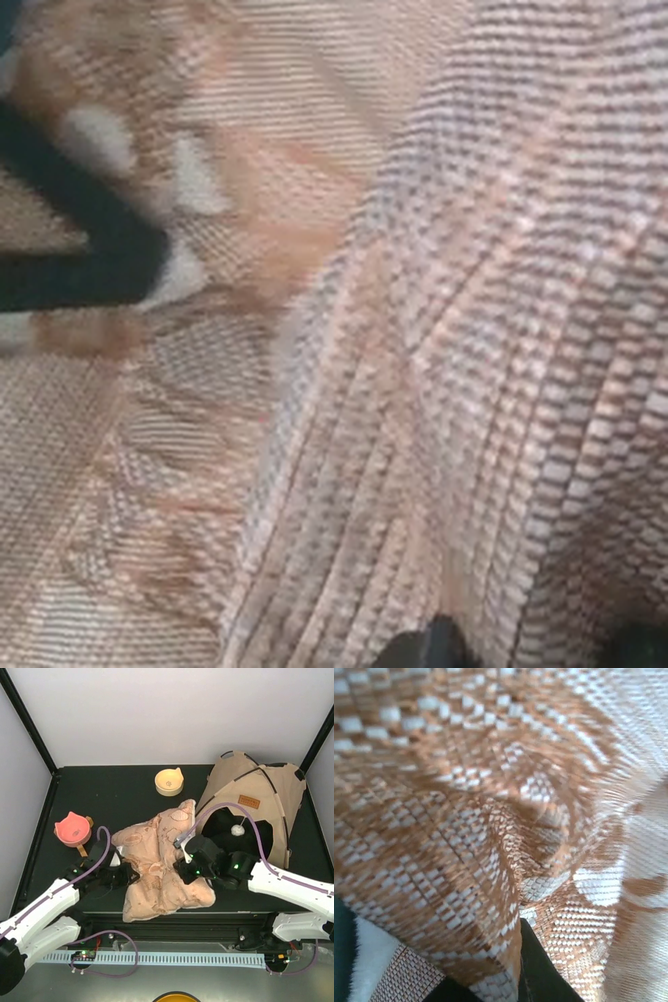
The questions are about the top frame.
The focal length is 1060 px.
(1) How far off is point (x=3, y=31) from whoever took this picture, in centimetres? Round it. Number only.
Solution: 38
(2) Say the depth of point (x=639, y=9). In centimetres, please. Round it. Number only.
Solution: 8
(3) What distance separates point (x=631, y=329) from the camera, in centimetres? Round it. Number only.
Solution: 8
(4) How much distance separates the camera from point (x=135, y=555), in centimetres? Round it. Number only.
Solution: 20
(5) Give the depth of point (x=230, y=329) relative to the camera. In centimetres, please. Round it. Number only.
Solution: 22
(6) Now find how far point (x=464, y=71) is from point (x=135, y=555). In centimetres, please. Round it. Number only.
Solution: 13
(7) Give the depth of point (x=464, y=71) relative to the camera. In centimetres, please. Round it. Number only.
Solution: 10
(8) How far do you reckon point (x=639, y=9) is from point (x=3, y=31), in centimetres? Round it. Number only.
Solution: 34
